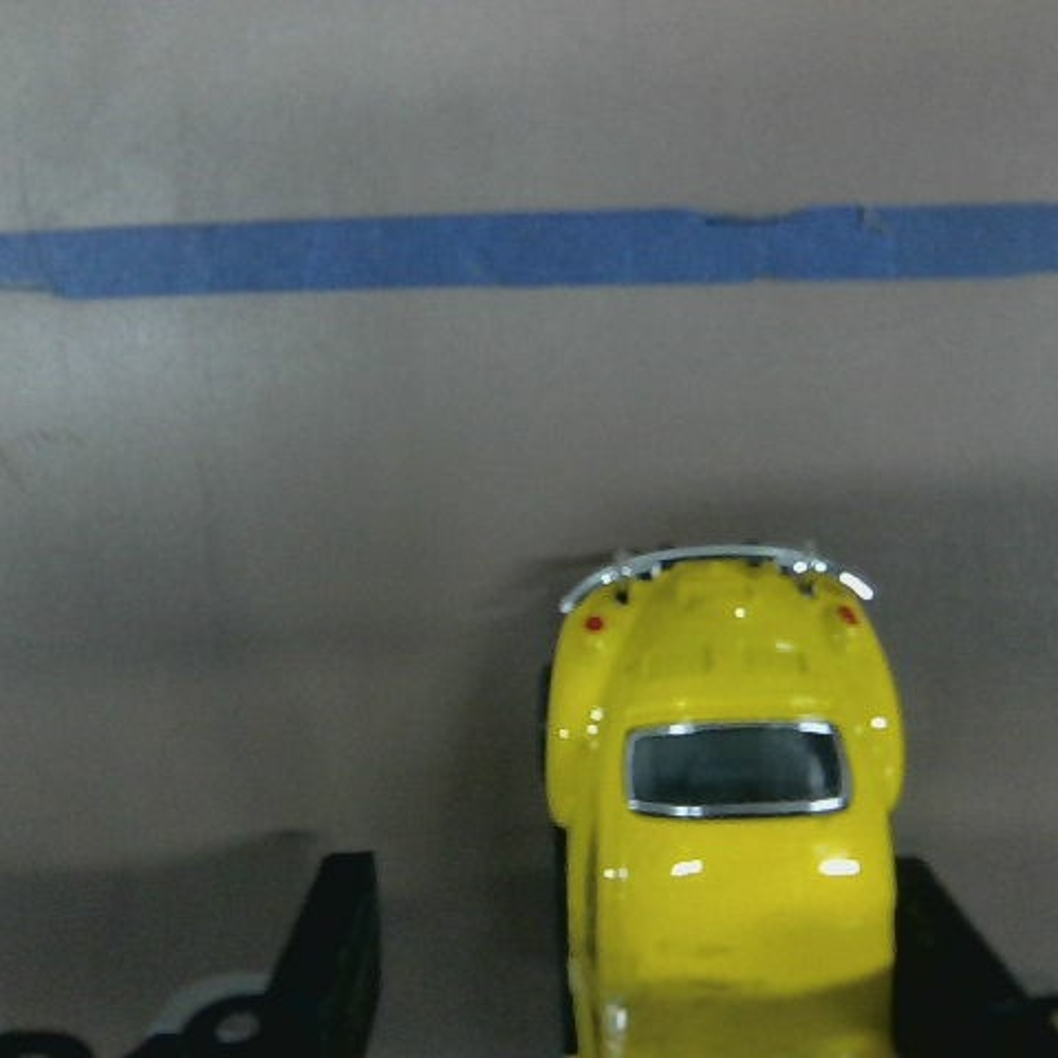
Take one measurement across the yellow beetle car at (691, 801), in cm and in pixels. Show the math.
True span ≈ 4.3 cm
Endpoints: (549, 801), (895, 801)
Span in pixels = 895 − 549 = 346 px
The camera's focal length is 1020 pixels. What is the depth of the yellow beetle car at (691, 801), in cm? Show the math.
Depth = focal length × true span / span in pixels = 1020 × 4.3 / 346 = 12.7 cm
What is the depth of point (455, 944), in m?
0.162
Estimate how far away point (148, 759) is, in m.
0.161
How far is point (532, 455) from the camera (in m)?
0.151
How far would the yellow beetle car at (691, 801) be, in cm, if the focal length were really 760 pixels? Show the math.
Depth = focal length × true span / span in pixels = 760 × 4.3 / 346 = 9.4 cm
